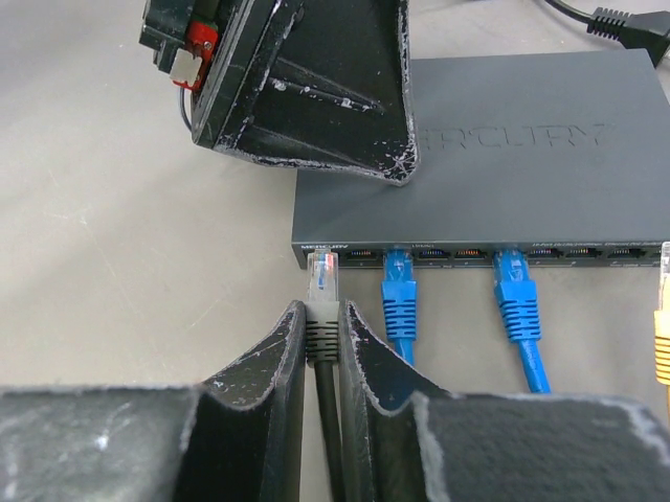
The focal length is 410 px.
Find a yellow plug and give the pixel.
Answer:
[663, 314]

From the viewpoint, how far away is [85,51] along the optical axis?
260mm

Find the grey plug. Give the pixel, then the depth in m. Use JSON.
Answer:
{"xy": [322, 278], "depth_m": 0.147}

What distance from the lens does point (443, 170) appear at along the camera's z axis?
168 millimetres

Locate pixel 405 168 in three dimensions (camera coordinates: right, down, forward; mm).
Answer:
(27, -33, 157)

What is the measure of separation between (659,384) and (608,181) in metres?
0.079

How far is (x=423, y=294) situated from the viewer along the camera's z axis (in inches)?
6.78

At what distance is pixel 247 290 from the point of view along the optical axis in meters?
0.180

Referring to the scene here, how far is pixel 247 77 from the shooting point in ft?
0.330

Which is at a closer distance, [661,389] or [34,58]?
[661,389]

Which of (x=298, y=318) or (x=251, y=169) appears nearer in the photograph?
(x=298, y=318)

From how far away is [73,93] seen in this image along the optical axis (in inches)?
9.61

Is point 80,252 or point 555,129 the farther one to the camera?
point 80,252

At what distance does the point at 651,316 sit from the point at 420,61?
5.86 inches

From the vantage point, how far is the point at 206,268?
0.609 ft

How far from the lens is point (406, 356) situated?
0.494 feet

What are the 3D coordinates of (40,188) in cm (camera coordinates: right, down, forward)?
(-15.5, -3.5, 21.4)

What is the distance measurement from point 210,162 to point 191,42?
3.99 inches

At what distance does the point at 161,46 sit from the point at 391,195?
9.4 cm
